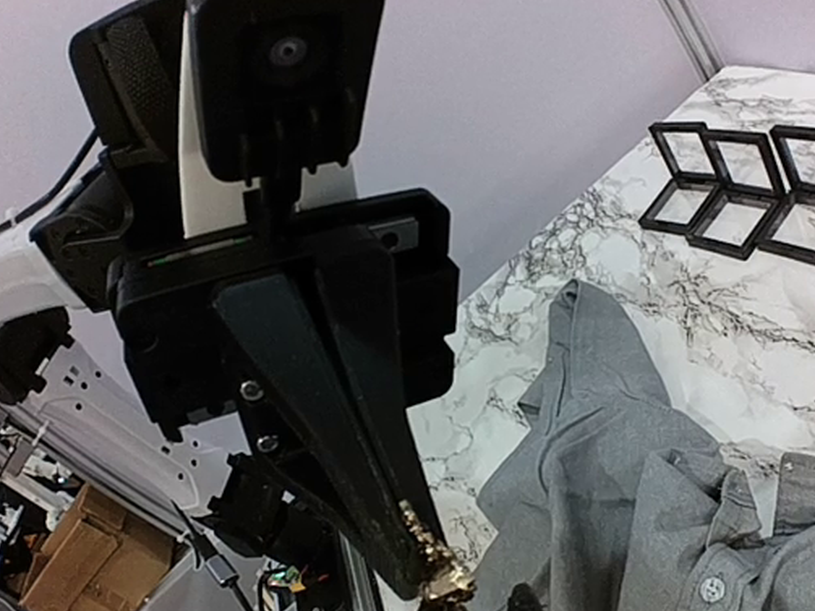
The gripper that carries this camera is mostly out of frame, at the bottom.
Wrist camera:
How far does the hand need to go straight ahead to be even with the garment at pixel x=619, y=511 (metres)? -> 0.185 metres
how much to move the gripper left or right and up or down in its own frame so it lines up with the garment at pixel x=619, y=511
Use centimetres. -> right by 9.3 centimetres; down by 15.9 centimetres
